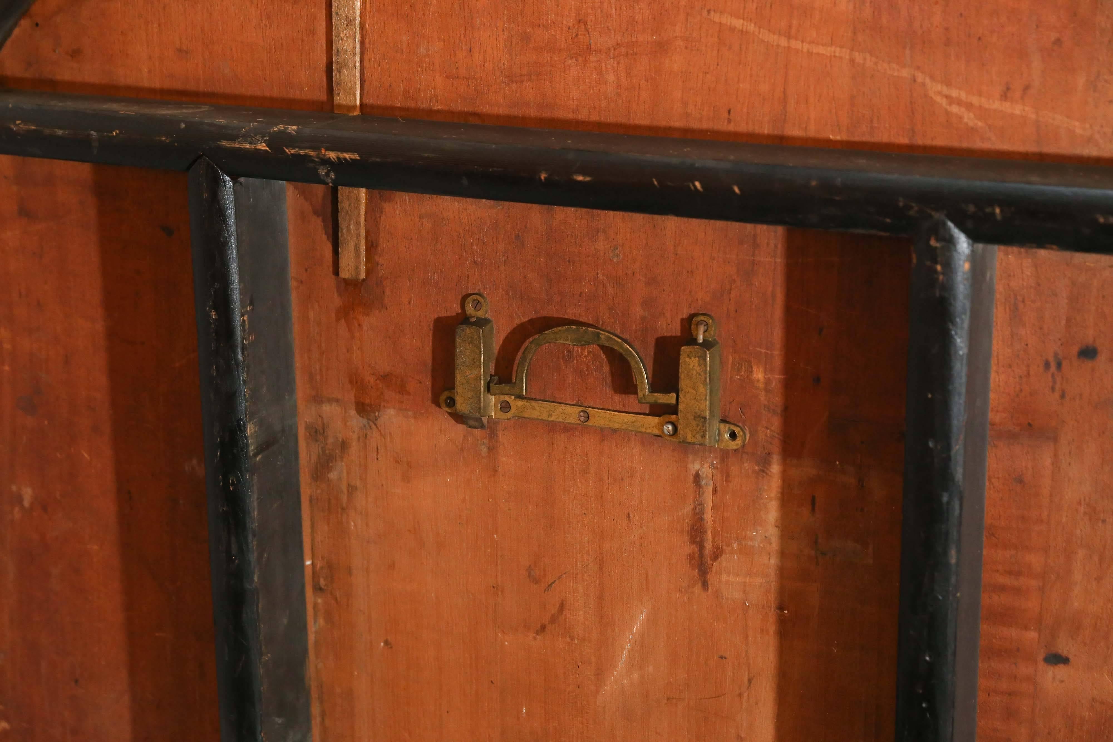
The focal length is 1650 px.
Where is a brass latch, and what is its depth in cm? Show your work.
Location: (517, 401)
Endpoints: (457, 365), (744, 427)
Size in the image = √((744 - 457)² + (427 - 365)²) = 294 px
True size ≈ 11.0 cm
Distance from the camera = focal length × true size / size in the image = 1650 × 11.0 / 294 = 61.7 cm
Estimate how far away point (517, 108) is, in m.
0.612
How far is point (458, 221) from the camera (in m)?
0.632
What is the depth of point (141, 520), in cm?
71.5
